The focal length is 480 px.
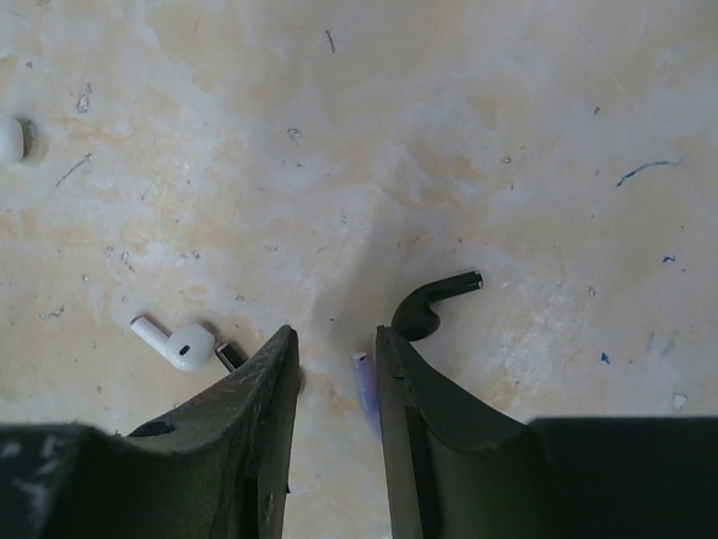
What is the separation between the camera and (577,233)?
0.148 m

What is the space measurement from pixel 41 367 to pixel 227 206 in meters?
0.104

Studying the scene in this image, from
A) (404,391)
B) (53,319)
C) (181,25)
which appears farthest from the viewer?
(53,319)

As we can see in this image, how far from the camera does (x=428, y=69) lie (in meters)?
0.148

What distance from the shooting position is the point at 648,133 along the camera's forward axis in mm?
140

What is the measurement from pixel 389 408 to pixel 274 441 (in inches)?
1.08

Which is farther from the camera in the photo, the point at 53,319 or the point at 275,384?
the point at 53,319

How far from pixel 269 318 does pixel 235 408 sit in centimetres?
8.7

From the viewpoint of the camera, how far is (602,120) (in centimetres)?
14.2

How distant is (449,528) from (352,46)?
13.7cm

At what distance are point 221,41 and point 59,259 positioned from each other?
10.1 centimetres

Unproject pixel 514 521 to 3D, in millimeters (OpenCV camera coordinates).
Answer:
(14, 22, 42)

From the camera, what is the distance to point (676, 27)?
0.444 feet

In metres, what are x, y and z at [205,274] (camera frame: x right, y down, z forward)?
(-0.055, 0.002, 0.170)

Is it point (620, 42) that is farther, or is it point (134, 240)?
point (134, 240)

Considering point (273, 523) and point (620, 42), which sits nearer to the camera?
point (273, 523)

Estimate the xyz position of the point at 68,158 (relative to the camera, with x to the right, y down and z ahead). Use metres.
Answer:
(-0.106, -0.040, 0.173)

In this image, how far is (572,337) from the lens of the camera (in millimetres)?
152

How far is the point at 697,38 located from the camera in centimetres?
13.5

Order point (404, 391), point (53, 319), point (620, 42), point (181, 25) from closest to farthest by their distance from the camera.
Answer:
point (404, 391) → point (620, 42) → point (181, 25) → point (53, 319)

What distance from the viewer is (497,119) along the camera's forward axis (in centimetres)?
14.7

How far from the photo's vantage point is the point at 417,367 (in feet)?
0.348

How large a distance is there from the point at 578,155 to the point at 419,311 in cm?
6.7
